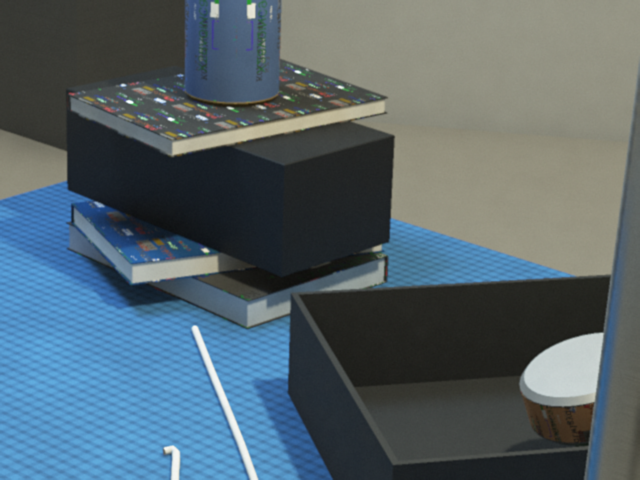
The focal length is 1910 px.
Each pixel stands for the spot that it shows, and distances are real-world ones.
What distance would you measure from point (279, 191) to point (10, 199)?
0.38 metres

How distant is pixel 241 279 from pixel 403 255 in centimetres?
18.2

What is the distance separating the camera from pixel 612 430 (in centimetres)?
74.8

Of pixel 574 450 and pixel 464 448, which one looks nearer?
pixel 574 450

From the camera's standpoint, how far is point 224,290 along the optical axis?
56.49 inches

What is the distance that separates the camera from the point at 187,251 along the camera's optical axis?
1460 millimetres

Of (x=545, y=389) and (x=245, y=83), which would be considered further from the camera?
(x=245, y=83)

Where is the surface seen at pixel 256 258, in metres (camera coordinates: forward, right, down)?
(1.430, -0.048, 0.014)

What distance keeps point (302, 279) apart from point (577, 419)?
359 mm

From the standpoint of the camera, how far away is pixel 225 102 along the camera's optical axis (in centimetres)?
146.4

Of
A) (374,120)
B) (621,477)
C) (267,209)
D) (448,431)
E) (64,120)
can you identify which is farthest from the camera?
(374,120)

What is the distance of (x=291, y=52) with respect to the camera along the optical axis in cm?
434.5

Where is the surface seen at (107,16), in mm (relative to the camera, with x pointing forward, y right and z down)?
(4024, -448, -471)

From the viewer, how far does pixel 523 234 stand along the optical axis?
369.2cm

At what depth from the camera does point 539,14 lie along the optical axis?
422.5 centimetres

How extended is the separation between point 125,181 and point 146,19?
8.640ft

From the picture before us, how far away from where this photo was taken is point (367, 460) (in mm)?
1114

